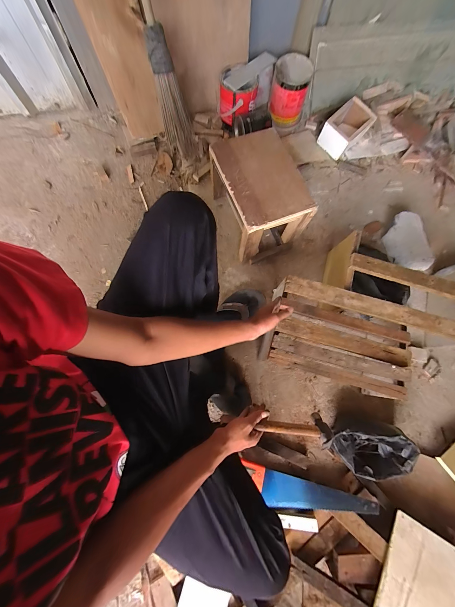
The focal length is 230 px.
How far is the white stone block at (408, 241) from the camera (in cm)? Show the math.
Edges: (403, 211), (425, 272)
True size ≈ 23.5 cm
Size in pixels = √((425 − 403)² + (272 − 211)²) = 65 px
Distance = focal length × true size ÷ size in pixels = 230 × 23.5 ÷ 65 = 83.2 cm
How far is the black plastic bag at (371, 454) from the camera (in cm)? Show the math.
Edges: (324, 449), (419, 449)
True size ≈ 26.1 cm
Size in pixels = 419 − 324 = 95 px
Distance = focal length × true size ÷ size in pixels = 230 × 26.1 ÷ 95 = 63.2 cm
